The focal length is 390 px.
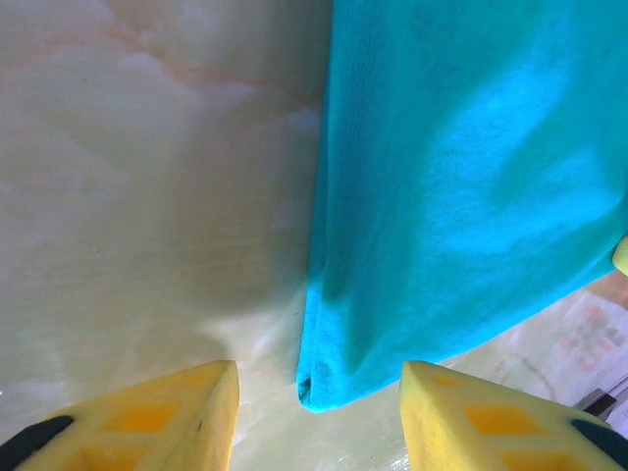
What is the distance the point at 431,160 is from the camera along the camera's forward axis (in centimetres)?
9.2

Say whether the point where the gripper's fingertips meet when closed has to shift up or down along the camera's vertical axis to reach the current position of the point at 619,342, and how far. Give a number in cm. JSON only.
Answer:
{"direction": "down", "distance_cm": 6.5}

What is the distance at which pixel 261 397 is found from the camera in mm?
106

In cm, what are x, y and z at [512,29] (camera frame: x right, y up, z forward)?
(4.5, 4.6, 8.6)

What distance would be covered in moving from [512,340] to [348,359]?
12.4cm

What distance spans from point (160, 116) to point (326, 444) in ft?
0.396

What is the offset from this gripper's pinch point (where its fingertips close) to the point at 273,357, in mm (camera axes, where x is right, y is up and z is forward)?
(-12, -2, 6)

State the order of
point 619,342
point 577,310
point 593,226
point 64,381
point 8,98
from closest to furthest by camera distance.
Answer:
point 8,98
point 64,381
point 593,226
point 577,310
point 619,342

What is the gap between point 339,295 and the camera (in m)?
0.095

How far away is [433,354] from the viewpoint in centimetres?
12.8

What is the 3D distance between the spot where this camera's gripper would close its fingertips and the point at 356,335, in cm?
1.4

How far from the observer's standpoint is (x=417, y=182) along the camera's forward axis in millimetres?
92

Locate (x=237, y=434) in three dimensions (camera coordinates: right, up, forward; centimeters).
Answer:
(-2.1, -5.5, 10.7)

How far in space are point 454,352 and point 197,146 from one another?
0.114 metres

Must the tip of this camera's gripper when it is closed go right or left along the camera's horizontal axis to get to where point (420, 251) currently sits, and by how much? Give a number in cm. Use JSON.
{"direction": "right", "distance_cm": 2.8}

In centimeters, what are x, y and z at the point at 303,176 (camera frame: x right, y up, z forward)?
(-0.2, 1.3, 8.3)

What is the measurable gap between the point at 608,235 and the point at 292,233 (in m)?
0.148

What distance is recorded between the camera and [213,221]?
2.99 inches

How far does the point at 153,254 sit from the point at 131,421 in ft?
0.099

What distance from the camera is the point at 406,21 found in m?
0.073

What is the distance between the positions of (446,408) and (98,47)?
3.15 inches

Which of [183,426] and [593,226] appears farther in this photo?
[593,226]

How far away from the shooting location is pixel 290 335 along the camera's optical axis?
10.2 cm

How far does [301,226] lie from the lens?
8.9 centimetres

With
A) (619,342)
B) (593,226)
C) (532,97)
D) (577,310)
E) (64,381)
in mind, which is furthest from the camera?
(619,342)

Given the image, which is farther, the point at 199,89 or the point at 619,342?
the point at 619,342

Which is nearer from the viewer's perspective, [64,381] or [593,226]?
[64,381]
